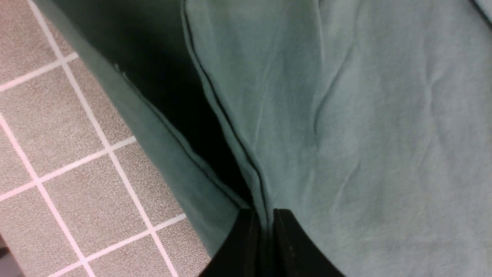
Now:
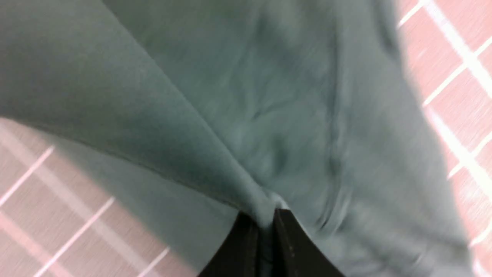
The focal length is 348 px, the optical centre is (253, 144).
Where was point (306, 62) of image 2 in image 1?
out of view
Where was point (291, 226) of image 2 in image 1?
on the gripper
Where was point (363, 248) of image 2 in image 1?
out of view
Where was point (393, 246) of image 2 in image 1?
out of view
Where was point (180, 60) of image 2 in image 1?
out of view
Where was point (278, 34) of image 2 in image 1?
out of view
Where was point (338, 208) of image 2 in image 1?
out of view
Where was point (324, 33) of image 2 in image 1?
out of view
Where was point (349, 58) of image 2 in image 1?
out of view
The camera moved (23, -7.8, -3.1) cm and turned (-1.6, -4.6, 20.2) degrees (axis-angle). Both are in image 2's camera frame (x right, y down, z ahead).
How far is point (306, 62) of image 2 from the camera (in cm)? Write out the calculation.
In image 1: out of view, so can't triangulate
Depth ≈ 17.7 cm
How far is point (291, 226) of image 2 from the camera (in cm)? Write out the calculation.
In image 1: it moves with the camera, so can't triangulate
Depth ≈ 10.0 cm
